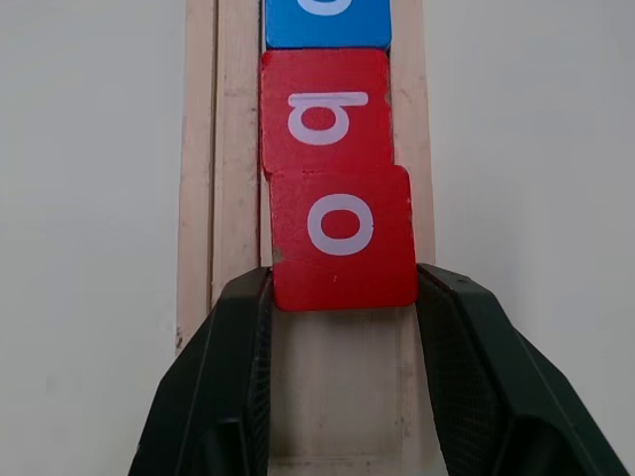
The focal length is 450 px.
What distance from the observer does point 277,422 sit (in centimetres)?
9.7

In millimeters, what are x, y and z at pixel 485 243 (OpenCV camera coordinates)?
(47, 2, 128)

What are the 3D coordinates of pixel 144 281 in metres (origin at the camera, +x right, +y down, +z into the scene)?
(-0.048, 0.012, 0.123)

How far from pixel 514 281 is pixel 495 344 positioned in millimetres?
66

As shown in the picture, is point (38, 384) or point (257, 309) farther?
point (38, 384)

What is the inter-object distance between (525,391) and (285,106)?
2.89 inches

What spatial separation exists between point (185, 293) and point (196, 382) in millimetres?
39

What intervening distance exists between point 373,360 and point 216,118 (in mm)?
66

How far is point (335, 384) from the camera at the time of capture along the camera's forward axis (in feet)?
0.325

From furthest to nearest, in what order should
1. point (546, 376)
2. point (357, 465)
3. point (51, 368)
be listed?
point (51, 368), point (357, 465), point (546, 376)

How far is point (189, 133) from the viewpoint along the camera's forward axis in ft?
0.345

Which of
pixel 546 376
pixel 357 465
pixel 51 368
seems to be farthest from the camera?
pixel 51 368

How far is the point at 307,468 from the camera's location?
9.6 cm

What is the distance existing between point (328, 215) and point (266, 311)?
22 millimetres

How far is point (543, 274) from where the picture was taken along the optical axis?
0.421 feet

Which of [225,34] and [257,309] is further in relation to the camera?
[225,34]

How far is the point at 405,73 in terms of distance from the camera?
0.366ft

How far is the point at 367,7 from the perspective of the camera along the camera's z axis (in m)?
0.107

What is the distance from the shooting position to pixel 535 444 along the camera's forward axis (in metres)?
0.061

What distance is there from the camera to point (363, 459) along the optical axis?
0.316ft

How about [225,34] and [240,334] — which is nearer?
[240,334]

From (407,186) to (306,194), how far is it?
20 mm

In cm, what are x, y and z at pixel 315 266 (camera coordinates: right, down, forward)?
(0.0, 0.6, 8.7)
